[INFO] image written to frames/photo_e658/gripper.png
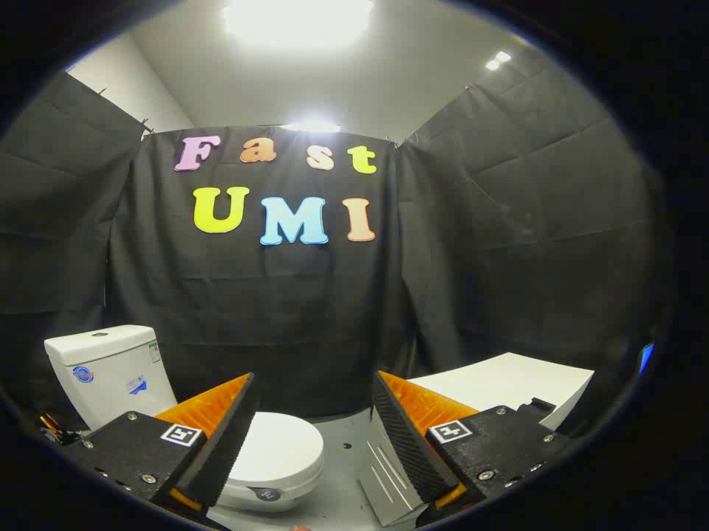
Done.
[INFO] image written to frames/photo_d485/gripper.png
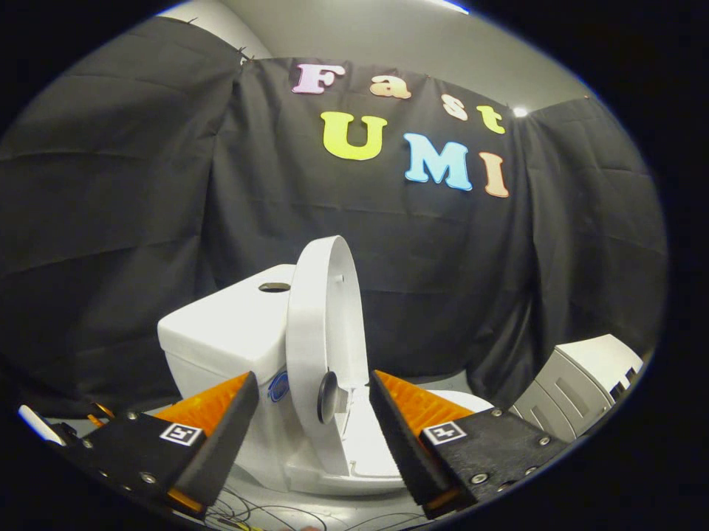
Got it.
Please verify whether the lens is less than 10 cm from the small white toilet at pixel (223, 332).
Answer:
No.
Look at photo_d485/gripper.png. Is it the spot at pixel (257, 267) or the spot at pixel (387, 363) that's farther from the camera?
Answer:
The spot at pixel (387, 363).
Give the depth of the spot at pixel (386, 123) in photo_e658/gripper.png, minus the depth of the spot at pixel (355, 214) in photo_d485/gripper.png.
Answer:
109.6 cm.
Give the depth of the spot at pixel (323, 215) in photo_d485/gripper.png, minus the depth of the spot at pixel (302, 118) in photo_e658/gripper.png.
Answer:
-97.0 cm.
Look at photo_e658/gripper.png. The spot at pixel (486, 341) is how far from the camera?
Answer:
About 87.0 cm.
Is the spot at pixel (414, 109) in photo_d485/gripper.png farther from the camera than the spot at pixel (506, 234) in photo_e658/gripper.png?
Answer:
Yes.
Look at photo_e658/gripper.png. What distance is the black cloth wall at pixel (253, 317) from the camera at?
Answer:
About 109.5 cm.
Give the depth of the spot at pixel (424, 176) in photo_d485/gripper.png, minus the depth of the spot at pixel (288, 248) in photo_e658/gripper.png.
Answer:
-17.0 cm.
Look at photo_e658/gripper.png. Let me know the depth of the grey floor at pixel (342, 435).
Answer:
About 97.4 cm.
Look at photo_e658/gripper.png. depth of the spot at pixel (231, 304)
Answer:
About 106.4 cm.
